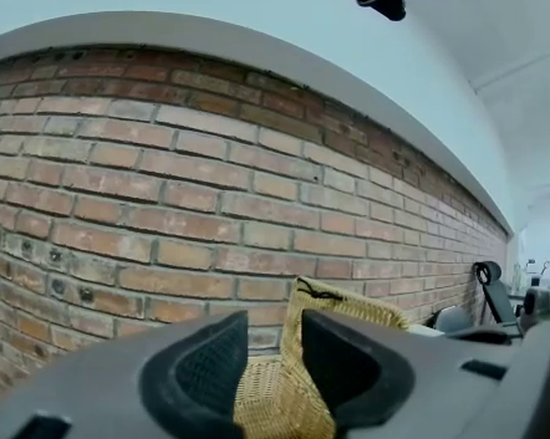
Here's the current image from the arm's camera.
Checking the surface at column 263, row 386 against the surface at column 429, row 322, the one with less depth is the surface at column 263, row 386.
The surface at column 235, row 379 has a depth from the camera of 9 cm.
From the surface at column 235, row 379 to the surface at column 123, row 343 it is 7 cm.
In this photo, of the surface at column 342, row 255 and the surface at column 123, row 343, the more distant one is the surface at column 342, row 255.
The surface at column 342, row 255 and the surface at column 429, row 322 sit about 60 cm from each other.
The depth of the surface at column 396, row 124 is 50 cm.
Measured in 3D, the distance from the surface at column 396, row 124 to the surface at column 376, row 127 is 7 cm.
